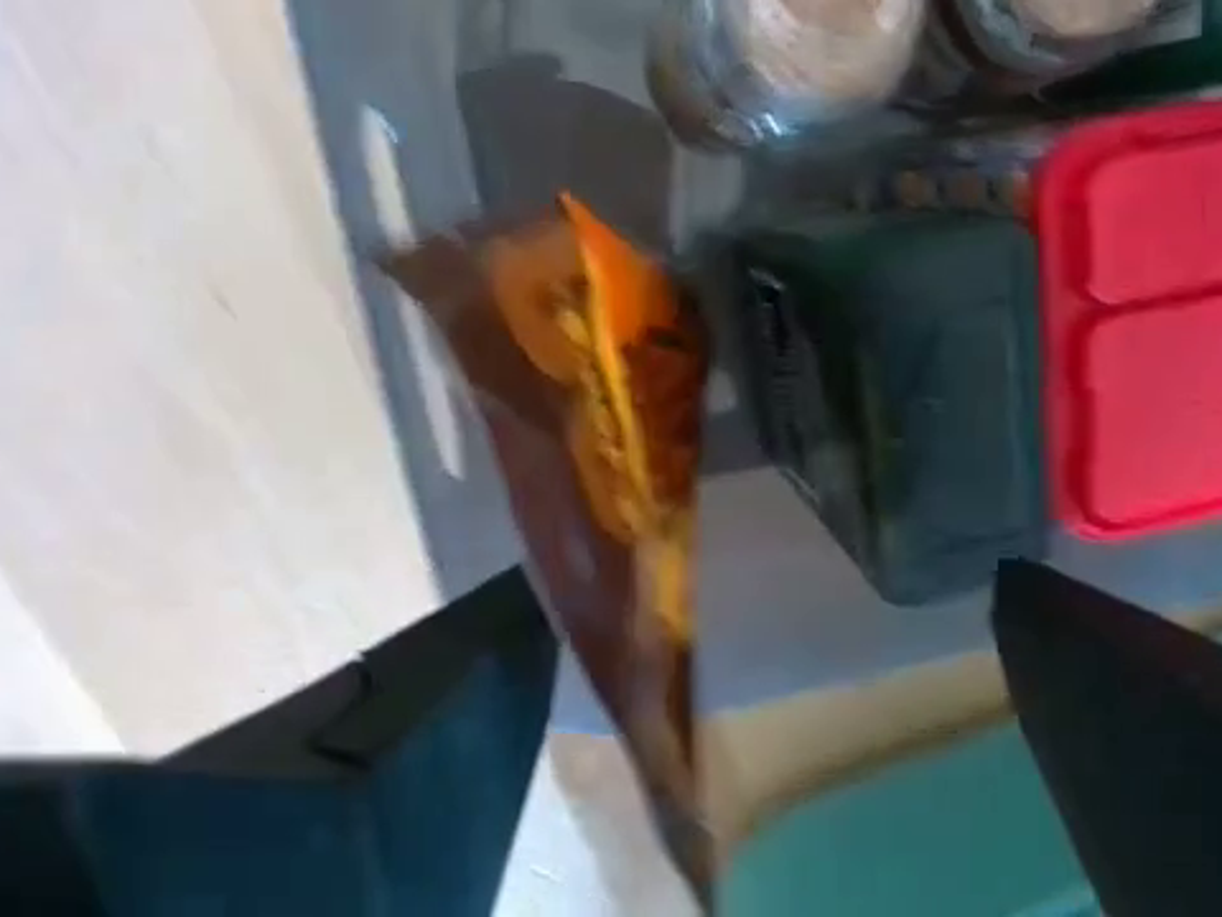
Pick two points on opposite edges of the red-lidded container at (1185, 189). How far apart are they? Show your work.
True span ≈ 6.5 cm
Opposite edges: (1180, 105), (1205, 520)
Span in the image = √((1205 − 1180)² + (520 − 105)²) = 416 px
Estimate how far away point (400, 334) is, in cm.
18.8
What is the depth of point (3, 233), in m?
0.17
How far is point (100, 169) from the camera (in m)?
0.17
